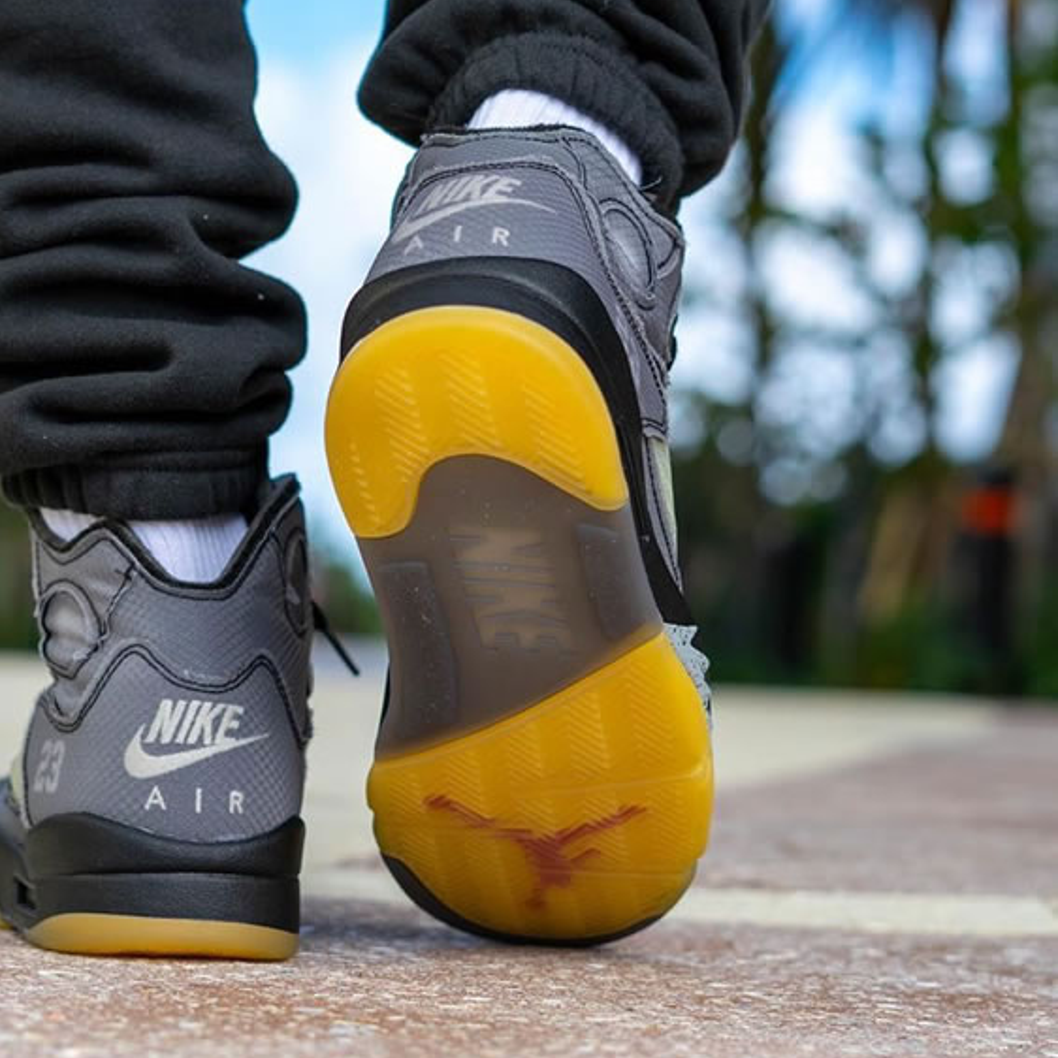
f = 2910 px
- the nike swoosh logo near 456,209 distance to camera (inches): 36
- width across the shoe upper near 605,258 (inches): 4
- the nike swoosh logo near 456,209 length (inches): 2
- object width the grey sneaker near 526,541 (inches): 4
